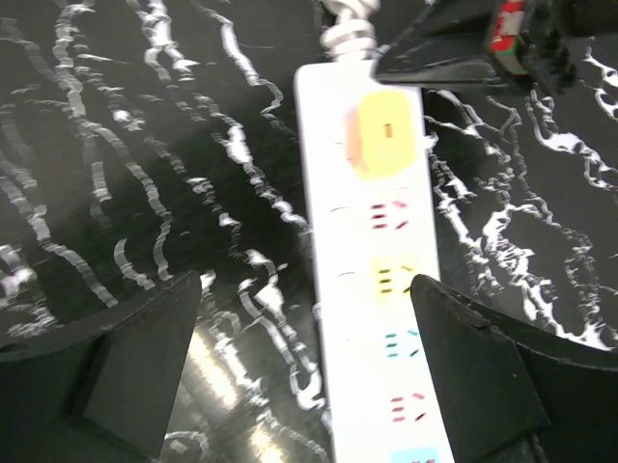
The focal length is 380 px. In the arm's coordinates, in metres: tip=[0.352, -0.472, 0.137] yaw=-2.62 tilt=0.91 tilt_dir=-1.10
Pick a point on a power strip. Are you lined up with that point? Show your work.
Power strip: at (368, 183)
Where the gripper would land if lowered straight down: (294, 268)
Error right in the picture ~ 0.044 m
Error up in the picture ~ 0.055 m
Picture right, in the arm's axes = (cos(yaw), sin(yaw)) = (cos(-2.62), sin(-2.62)) = (-0.867, -0.498)
Picture up, in the arm's axes = (-sin(yaw), cos(yaw)) = (0.498, -0.867)
Move = error right * picture right + error up * picture up = 0.044 * (-0.867, -0.498) + 0.055 * (0.498, -0.867) = (-0.011, -0.070) m
New position = tip + move = (0.352, -0.472) + (-0.011, -0.070) = (0.341, -0.542) m
Distance to move = sqrt((-0.011)**2 + (-0.070)**2) = 0.071 m
Lined up (within 0.02 m)? 0.071 >= 0.02, so no
